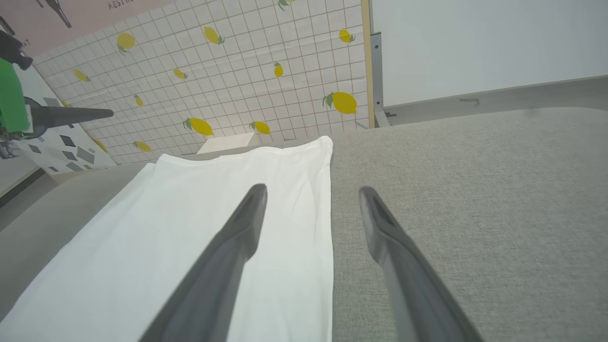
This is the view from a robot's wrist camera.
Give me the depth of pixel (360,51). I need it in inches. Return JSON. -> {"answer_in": 28.8}
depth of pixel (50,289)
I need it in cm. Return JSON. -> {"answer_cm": 24.8}
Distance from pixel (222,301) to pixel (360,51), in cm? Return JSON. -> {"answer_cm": 80.9}
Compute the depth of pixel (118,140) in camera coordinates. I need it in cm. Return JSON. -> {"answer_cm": 108.9}
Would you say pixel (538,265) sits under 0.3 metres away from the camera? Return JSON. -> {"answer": true}
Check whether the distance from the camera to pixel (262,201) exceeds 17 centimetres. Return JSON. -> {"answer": false}
